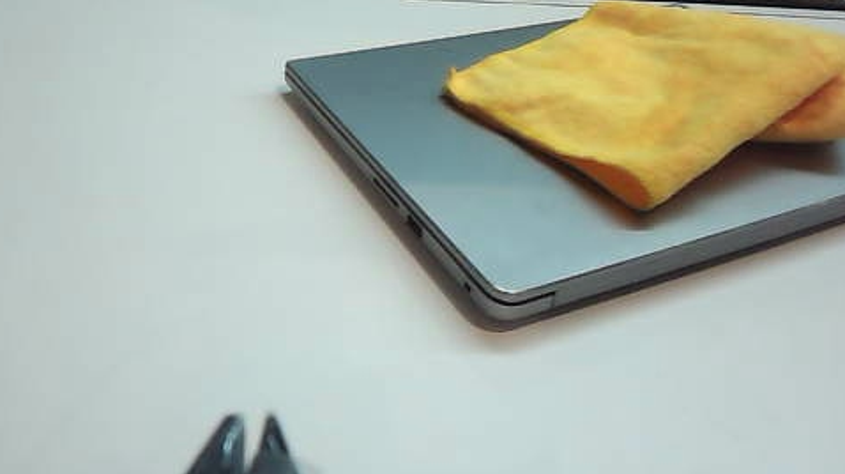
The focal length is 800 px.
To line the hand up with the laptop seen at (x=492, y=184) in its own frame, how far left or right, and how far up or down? Shift 8.5 cm right and 13.3 cm down.
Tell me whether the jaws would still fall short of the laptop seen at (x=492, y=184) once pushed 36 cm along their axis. No
